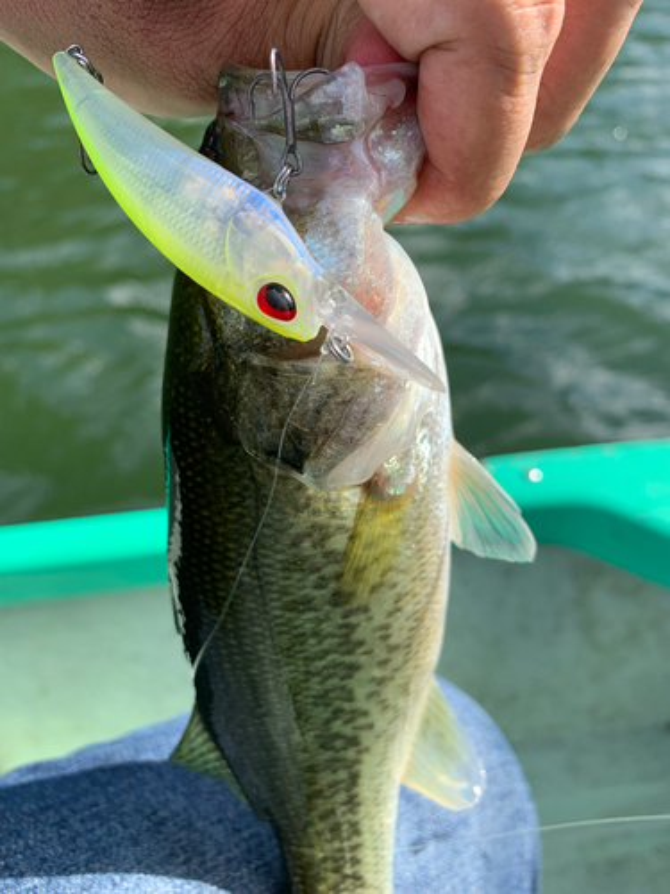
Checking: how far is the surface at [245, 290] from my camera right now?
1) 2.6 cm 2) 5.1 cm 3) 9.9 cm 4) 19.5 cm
4)
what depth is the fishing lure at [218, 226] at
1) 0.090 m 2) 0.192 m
2)
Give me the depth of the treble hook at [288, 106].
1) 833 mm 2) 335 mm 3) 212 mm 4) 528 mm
3)
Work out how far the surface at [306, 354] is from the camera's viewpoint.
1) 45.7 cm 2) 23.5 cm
2)
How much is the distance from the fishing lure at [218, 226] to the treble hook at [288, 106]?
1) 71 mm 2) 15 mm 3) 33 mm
3)
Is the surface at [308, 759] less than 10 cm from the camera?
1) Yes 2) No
2)
